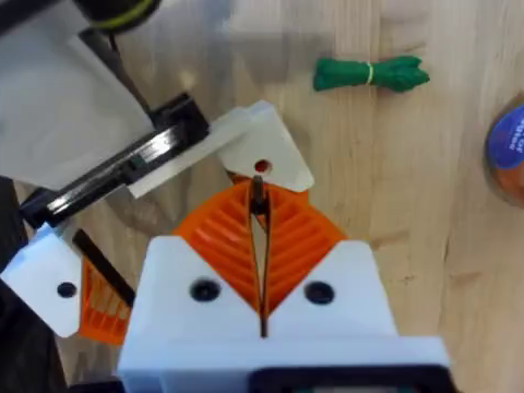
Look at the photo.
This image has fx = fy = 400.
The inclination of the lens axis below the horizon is 69 deg.
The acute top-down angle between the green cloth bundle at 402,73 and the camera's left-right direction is 0 deg.
